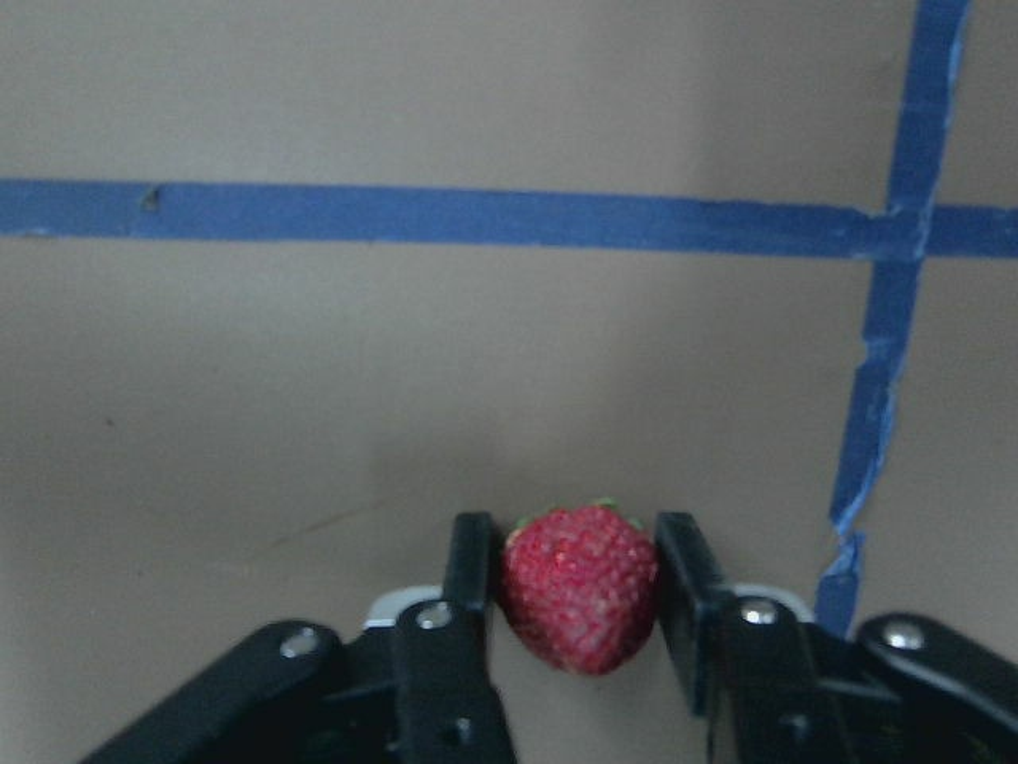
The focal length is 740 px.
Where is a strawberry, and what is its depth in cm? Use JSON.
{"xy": [578, 597], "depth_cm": 13.1}
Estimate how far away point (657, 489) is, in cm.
15.3
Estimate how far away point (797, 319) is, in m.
0.145
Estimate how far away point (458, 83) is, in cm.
12.9
